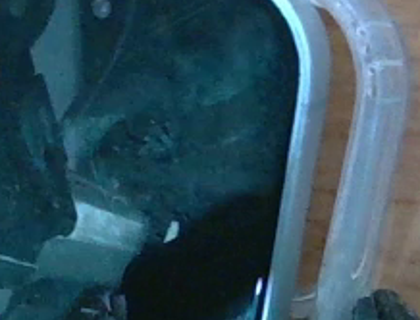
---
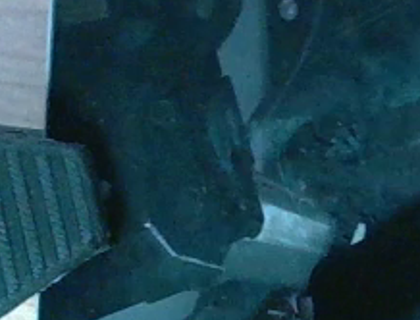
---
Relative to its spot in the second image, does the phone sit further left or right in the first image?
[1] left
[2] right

1

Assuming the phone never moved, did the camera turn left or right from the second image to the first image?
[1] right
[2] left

1

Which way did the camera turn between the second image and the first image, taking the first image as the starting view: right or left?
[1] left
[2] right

1

